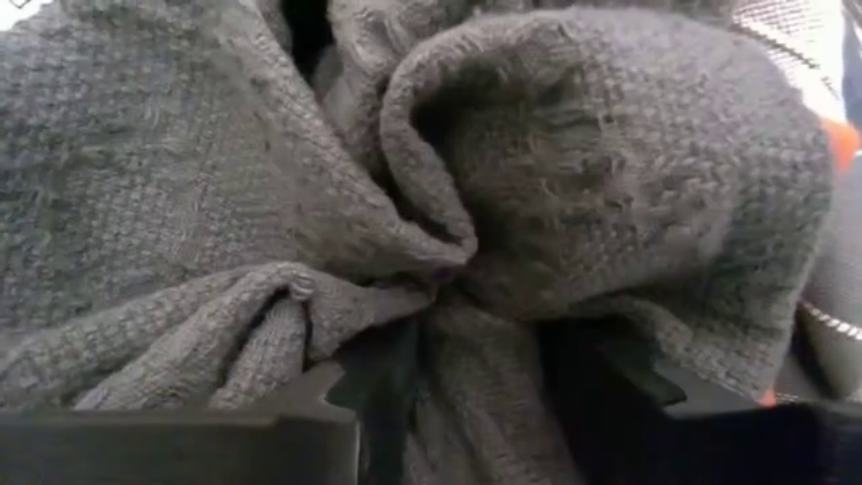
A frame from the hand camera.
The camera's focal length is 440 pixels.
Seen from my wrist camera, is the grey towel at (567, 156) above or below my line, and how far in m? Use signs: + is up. +0.044
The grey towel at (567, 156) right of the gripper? Yes.
